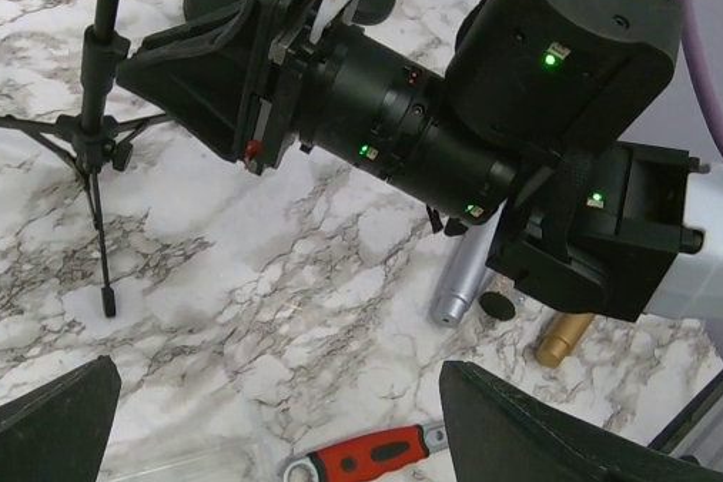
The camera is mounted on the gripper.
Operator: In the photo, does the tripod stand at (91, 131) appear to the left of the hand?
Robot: yes
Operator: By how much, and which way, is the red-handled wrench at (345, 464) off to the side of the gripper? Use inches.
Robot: 1.5 inches to the right
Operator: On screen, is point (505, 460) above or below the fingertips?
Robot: below
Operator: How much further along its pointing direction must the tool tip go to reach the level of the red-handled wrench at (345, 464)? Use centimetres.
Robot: 10.4 centimetres
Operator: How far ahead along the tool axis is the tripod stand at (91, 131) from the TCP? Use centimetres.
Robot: 22.6 centimetres
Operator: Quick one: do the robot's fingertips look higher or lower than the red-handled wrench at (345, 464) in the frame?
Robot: higher
